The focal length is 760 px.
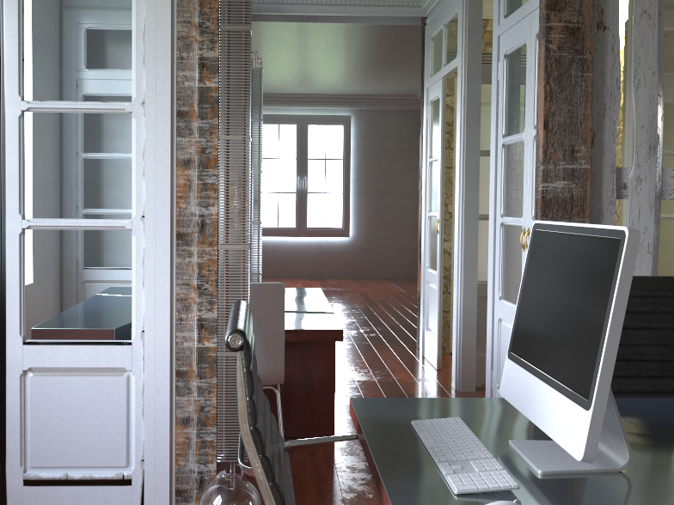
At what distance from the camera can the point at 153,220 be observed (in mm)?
2768

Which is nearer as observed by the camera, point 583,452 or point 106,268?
point 583,452

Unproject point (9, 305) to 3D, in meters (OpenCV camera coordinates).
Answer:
(-1.20, 0.19, 2.75)

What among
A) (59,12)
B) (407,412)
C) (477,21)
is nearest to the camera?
(407,412)

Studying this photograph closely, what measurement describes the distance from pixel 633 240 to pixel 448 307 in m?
5.13

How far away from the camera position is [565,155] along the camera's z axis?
2.78 metres

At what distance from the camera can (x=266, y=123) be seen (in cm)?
1222

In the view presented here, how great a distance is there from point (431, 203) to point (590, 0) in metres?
3.38

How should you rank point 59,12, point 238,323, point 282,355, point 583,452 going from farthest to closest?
point 282,355
point 59,12
point 238,323
point 583,452

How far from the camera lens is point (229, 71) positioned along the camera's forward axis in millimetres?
2720

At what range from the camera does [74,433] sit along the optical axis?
2.82 m

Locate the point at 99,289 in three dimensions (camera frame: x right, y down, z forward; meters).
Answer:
(-0.88, 0.14, 2.79)

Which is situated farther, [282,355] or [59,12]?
[282,355]

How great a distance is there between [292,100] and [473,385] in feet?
26.3

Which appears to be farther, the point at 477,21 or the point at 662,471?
the point at 477,21

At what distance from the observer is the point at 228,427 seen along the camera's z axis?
281cm

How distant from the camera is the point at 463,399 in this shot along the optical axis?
205cm

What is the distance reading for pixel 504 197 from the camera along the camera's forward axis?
13.7 ft

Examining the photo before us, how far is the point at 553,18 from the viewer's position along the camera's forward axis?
274 centimetres

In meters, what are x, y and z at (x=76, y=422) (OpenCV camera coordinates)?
(-0.97, 0.64, 2.82)

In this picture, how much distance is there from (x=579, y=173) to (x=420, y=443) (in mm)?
1486

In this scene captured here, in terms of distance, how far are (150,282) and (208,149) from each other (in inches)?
21.2

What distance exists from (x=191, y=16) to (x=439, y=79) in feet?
10.7
